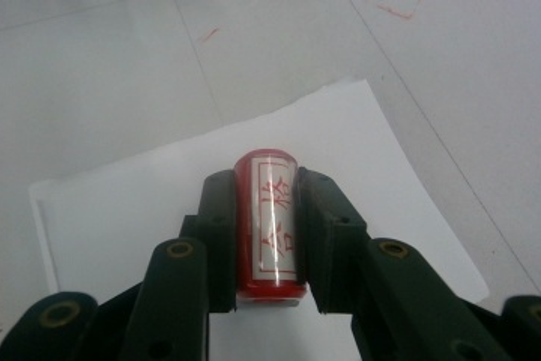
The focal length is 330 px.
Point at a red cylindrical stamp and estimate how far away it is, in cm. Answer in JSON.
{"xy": [266, 167], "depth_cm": 9.5}
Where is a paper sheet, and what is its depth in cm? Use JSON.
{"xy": [110, 211], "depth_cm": 13.5}
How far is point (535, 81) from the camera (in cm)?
16.0
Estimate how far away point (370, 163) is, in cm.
13.9
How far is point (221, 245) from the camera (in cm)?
7.5
